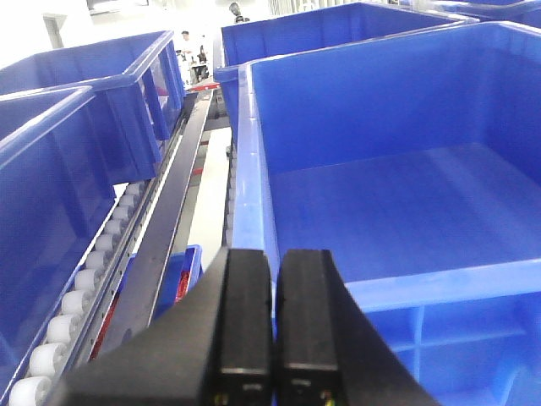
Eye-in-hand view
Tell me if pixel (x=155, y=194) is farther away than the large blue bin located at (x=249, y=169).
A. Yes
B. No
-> A. Yes
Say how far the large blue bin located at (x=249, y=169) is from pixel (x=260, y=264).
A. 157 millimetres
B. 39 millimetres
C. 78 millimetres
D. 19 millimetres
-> A. 157 millimetres
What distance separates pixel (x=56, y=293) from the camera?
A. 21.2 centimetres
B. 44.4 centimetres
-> B. 44.4 centimetres
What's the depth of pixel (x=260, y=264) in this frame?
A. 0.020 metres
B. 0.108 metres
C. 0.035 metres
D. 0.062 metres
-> B. 0.108 metres
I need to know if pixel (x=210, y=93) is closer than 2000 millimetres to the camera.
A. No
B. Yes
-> B. Yes
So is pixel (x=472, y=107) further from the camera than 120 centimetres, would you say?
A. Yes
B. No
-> B. No
